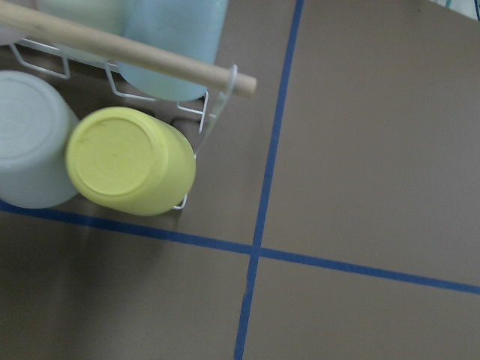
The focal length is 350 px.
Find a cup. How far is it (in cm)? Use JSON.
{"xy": [130, 163], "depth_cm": 19.3}
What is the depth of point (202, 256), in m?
0.357
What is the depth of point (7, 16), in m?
0.177
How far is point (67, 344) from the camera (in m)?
0.312
